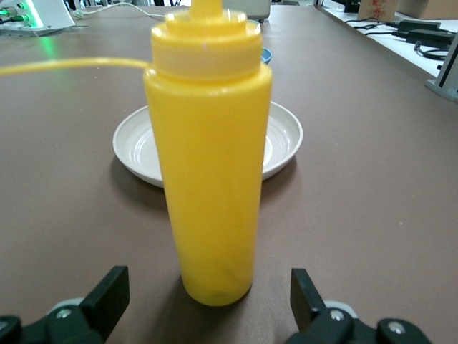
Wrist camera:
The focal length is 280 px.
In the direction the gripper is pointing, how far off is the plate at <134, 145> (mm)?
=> Looks like 140 millimetres.
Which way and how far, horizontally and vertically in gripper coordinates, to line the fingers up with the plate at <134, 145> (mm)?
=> In the end effector's frame, pointing the fingers straight at the plate at <134, 145> calls for a shift of 91 millimetres to the left and 74 millimetres up.
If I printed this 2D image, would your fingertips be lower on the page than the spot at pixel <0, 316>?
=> No.
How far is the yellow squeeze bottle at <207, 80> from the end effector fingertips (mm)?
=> It's 119 millimetres.
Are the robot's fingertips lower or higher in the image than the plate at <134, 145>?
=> The robot's fingertips are lower in the image.
